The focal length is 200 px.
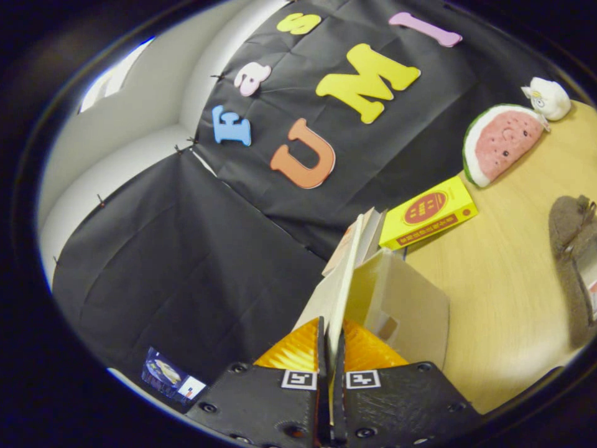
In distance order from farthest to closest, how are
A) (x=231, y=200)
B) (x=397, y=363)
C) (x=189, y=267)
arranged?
(x=231, y=200), (x=189, y=267), (x=397, y=363)

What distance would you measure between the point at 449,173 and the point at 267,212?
0.967 meters

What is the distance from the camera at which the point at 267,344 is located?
2.841 feet

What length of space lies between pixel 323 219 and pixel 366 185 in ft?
1.037

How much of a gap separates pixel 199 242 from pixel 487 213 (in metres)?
1.201

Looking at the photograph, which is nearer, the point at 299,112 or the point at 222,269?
the point at 299,112

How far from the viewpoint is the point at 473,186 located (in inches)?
15.53

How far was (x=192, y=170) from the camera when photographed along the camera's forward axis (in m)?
1.175

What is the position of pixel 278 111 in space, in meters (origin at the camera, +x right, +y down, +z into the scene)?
(-0.124, -0.613, 0.818)

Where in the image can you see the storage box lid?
(340, 283)

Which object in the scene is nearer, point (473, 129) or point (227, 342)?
point (473, 129)

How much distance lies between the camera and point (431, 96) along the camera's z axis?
18.02 inches

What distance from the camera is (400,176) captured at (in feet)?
2.343

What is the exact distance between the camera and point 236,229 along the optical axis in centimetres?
109.7

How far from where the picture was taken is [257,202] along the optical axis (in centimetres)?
117.2

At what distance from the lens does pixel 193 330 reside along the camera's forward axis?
780 mm

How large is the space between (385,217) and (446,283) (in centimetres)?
36.1

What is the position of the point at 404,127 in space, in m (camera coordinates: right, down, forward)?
(0.378, -0.429, 0.594)
